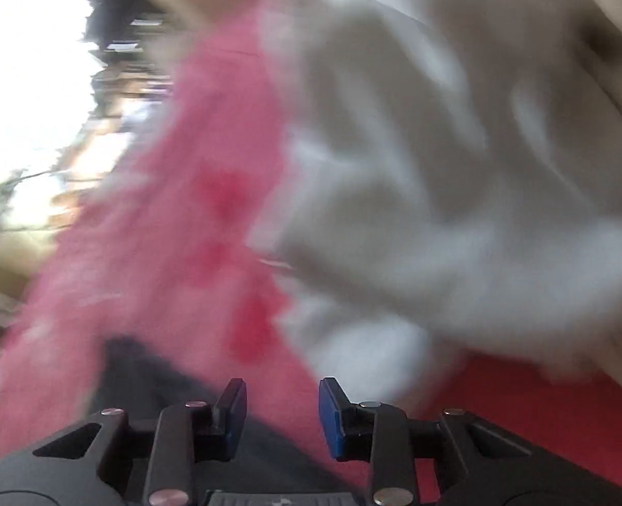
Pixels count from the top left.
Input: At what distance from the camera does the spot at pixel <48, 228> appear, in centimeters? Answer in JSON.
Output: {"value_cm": 178.2}
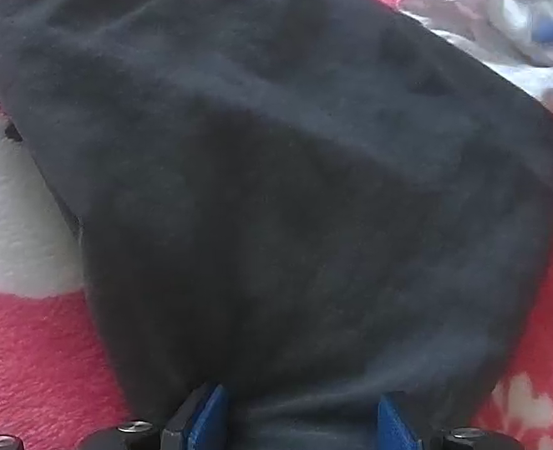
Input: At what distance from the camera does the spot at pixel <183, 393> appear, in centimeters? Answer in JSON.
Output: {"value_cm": 14.2}
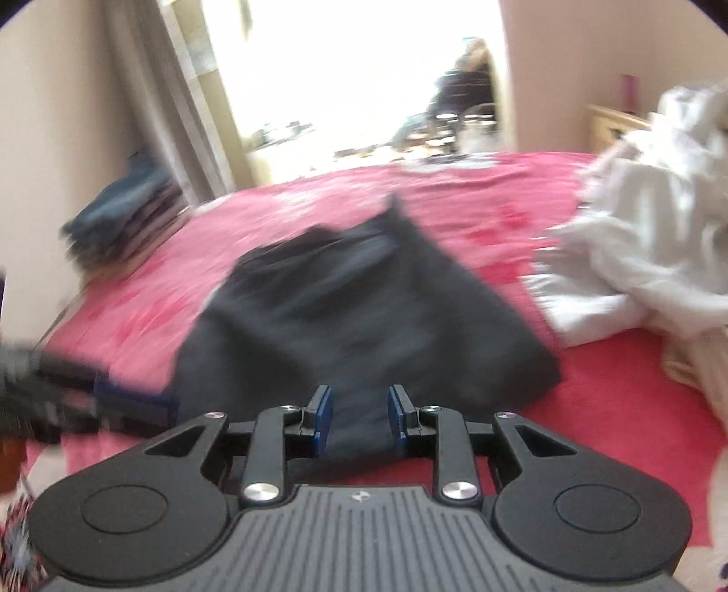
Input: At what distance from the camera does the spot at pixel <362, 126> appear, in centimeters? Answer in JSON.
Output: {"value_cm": 208.6}
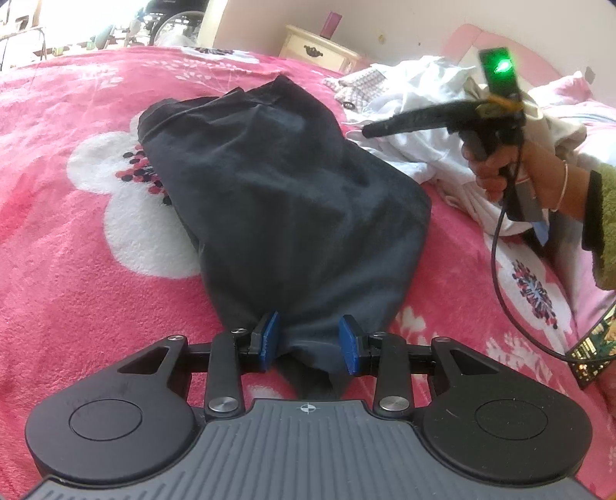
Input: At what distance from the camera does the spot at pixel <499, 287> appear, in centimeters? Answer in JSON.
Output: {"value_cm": 29.6}
